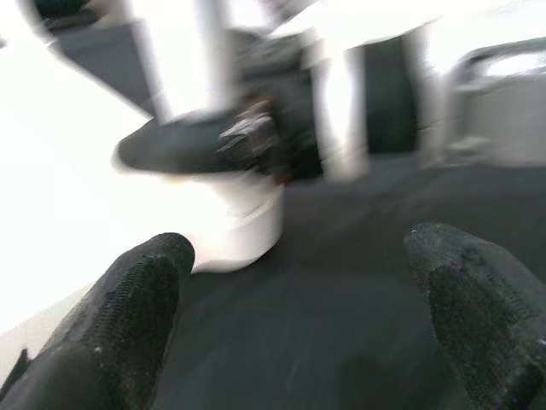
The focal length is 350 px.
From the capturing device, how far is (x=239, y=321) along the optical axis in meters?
0.21

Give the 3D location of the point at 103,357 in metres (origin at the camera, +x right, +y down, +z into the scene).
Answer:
(-0.029, 0.026, 0.059)

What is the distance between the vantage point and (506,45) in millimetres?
110

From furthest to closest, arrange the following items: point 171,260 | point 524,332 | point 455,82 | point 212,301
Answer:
point 212,301 > point 455,82 > point 171,260 > point 524,332

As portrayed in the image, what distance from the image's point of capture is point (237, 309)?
21.5 centimetres

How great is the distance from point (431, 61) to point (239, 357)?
16.7 centimetres

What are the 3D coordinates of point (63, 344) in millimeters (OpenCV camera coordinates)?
(-35, 24, 59)

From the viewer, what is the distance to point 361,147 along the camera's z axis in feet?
0.44

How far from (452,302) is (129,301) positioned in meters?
0.07

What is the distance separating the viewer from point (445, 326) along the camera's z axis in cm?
8.1

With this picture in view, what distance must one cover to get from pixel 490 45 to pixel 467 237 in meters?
0.07

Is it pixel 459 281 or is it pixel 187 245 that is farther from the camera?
pixel 187 245

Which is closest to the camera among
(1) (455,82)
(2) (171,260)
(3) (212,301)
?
(2) (171,260)

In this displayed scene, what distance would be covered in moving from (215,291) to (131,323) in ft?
0.53

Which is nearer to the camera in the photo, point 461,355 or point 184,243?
point 461,355

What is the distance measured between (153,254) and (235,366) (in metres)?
0.13

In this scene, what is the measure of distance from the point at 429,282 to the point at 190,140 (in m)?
0.10

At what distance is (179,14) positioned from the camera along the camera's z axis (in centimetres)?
12.7

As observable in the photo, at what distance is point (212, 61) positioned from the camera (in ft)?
0.43

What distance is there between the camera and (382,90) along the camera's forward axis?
125 mm

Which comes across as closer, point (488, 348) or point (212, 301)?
point (488, 348)

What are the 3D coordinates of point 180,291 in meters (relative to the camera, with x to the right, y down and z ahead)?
(-0.025, 0.023, 0.094)

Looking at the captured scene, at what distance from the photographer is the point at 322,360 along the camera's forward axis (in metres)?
0.19
